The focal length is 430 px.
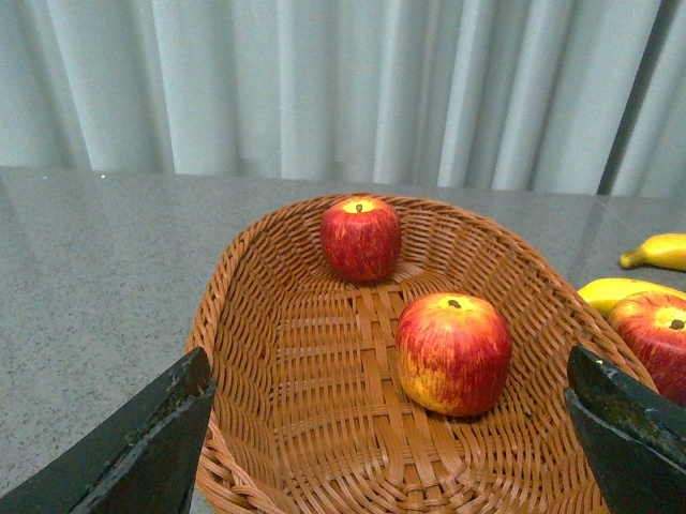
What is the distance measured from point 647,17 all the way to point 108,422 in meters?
0.688

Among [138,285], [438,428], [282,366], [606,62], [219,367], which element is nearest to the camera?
[219,367]

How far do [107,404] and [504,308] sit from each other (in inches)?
11.20

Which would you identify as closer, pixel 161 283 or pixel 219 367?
pixel 219 367

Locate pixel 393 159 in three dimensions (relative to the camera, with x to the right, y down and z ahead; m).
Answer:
(0.077, -0.157, 0.643)

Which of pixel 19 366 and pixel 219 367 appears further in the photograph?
pixel 19 366

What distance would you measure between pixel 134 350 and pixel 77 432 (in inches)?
2.83

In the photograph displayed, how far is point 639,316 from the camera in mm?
279

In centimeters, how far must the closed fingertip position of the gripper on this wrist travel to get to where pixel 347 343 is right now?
21.5

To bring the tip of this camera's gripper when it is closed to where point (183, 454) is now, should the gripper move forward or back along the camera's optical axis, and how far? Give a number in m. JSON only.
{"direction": "back", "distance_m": 0.018}

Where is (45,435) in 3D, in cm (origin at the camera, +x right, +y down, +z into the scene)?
(-17.5, 10.2, 25.0)

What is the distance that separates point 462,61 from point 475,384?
481 millimetres

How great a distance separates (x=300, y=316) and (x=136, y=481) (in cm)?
27.0

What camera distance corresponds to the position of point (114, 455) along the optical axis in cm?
6.4

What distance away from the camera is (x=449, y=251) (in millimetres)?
390

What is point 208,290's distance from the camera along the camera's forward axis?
0.276 m

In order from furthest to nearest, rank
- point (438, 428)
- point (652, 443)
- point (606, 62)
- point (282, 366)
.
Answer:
point (606, 62), point (282, 366), point (438, 428), point (652, 443)

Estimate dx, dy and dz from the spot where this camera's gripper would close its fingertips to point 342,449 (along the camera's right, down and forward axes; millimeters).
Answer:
(-9, 82, 134)

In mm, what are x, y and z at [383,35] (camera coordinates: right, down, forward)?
(53, -298, 557)

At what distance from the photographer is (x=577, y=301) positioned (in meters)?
0.270

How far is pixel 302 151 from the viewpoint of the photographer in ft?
2.086

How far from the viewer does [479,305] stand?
246mm

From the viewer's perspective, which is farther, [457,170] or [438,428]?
[457,170]

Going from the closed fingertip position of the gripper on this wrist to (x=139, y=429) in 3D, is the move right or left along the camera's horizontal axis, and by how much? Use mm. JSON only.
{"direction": "left", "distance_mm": 42}

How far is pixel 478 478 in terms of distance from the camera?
22.3 centimetres

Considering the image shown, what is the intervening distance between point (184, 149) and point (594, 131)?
59.4 centimetres

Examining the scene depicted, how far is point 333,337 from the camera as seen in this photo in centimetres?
31.8
